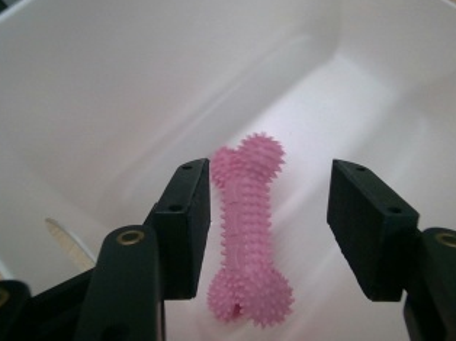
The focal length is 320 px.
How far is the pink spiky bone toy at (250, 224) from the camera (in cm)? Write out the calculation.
True size ~ 11.8 cm
Edges: (250, 137), (250, 318)
Apparent size = 318 - 137 = 181 px
Depth = focal length * true size / apparent size = 320 * 11.8 / 181 = 20.9 cm
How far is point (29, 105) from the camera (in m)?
0.14
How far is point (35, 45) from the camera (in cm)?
12.9
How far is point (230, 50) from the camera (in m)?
0.24
